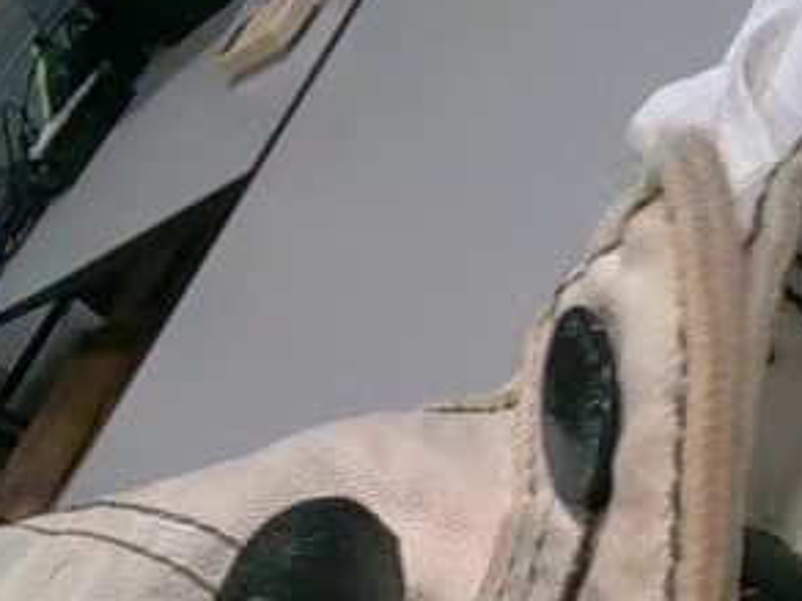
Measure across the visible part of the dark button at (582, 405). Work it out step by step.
True span ~ 1.4 cm
Edges: (582, 308), (582, 514)
Apparent span = 514 - 308 = 206 px
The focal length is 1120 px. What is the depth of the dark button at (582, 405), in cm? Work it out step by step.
Distance from the camera = focal length * true span / apparent span = 1120 * 1.4 / 206 = 7.6 cm
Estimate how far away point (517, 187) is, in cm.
36.8
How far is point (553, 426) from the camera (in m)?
0.074
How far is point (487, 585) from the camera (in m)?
0.100
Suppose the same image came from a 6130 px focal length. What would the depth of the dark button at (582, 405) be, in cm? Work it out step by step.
Distance from the camera = focal length * true span / apparent span = 6130 * 1.4 / 206 = 41.7 cm
